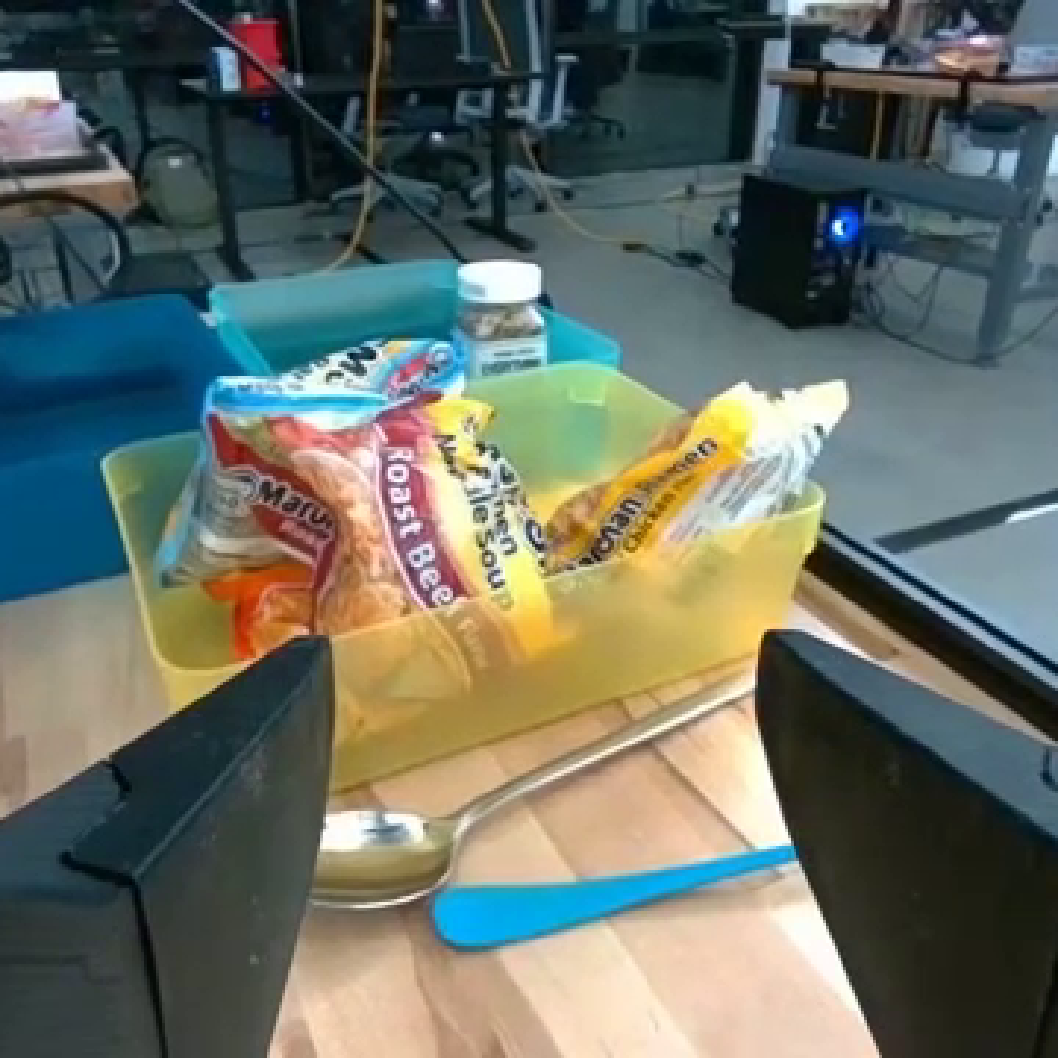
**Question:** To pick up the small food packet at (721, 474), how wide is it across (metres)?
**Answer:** I'd say 0.041m.

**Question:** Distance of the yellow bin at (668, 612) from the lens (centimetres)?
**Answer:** The depth is 34.9cm.

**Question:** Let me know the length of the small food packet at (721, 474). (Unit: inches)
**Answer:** It measures roughly 4.4in.

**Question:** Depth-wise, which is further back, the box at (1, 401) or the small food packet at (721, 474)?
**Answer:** The farther one is the box.

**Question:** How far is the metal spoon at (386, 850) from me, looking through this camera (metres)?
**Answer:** That's 0.283m.

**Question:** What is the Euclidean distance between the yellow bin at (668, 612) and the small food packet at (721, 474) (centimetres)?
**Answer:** 5.5cm

